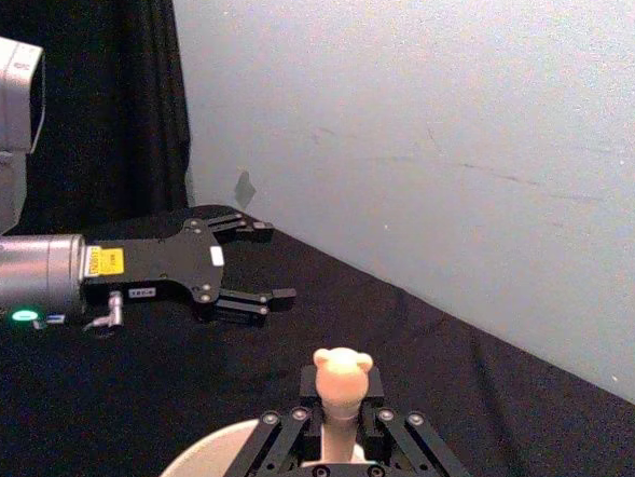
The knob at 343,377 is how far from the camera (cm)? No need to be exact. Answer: 13
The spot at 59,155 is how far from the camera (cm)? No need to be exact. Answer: 79
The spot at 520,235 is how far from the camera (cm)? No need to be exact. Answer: 43
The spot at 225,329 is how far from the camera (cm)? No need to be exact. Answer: 46
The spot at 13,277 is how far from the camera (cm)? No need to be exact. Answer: 26
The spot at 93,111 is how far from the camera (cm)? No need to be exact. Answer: 81
